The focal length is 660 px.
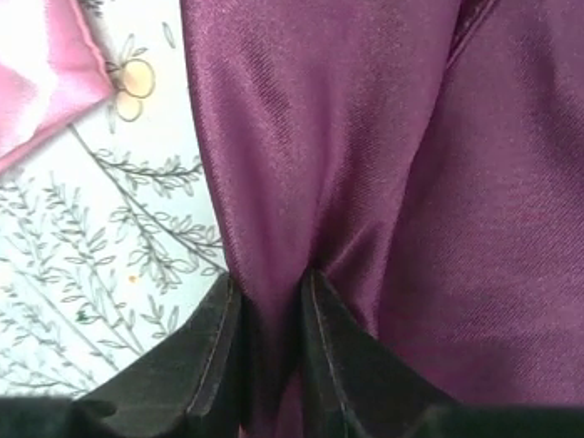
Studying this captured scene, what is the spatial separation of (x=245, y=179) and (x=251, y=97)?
0.64 inches

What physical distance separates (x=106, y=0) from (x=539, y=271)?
12.3 cm

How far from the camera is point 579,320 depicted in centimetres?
13.8

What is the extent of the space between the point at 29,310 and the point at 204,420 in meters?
0.14

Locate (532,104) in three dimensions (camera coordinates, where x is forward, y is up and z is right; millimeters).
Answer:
(134, 23, 49)

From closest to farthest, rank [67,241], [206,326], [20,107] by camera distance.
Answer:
[206,326], [20,107], [67,241]

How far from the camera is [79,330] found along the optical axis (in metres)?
0.19

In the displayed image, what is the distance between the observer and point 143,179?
171mm

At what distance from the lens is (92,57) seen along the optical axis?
0.16 m

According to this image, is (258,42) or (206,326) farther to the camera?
(258,42)

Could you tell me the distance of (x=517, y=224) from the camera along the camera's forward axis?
138 millimetres

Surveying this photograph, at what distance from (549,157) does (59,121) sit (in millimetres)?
115

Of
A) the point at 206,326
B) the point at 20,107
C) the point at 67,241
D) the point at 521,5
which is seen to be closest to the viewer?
the point at 206,326

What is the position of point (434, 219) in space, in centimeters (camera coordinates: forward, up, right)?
(14.3, 0.0, 3.1)

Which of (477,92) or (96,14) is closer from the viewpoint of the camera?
(477,92)

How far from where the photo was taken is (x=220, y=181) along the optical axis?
0.13m

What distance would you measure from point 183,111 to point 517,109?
79mm

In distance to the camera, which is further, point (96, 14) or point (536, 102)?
point (96, 14)

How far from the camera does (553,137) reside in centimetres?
13.3

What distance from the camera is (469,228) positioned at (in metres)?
0.14

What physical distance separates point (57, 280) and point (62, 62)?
0.211ft

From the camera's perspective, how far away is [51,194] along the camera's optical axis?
0.18 meters

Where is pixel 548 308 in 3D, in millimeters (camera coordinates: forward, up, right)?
(139, -19, 54)
